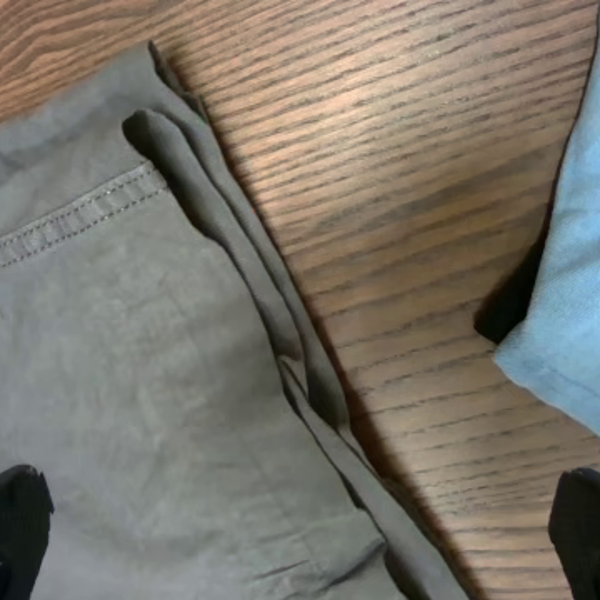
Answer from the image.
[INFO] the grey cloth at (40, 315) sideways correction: 10 cm to the left
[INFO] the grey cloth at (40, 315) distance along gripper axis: 12 cm
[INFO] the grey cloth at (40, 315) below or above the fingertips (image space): above
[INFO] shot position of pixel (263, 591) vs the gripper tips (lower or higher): lower
